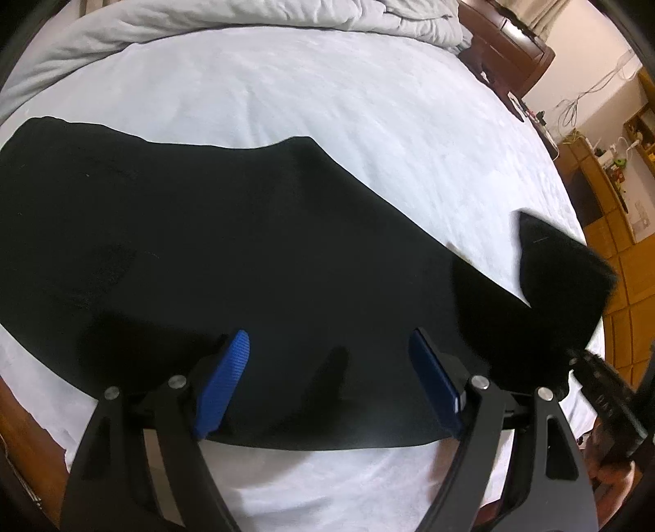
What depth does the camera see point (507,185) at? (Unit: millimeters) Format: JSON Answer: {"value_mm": 387}
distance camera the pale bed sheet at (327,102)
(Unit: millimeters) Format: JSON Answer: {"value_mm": 271}
